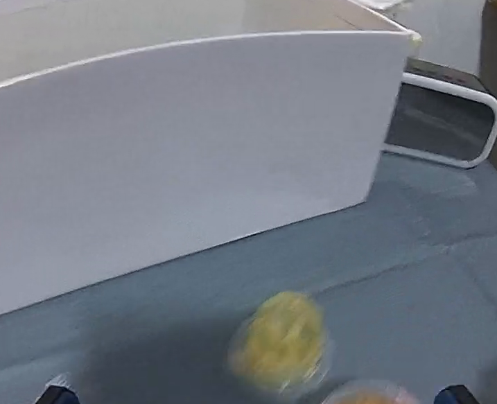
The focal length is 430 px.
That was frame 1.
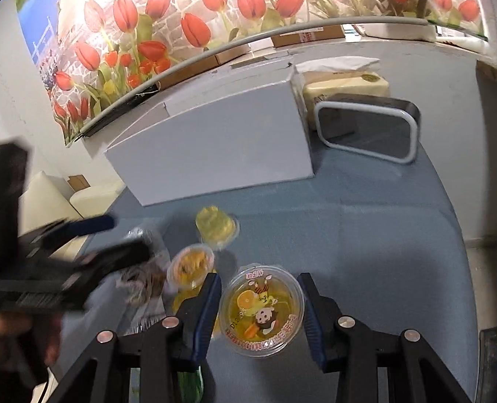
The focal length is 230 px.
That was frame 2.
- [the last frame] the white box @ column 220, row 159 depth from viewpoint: 268 mm
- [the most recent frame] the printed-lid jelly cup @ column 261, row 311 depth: 95 mm
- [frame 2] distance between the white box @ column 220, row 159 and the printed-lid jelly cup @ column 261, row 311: 204 mm
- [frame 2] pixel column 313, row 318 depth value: 78 mm
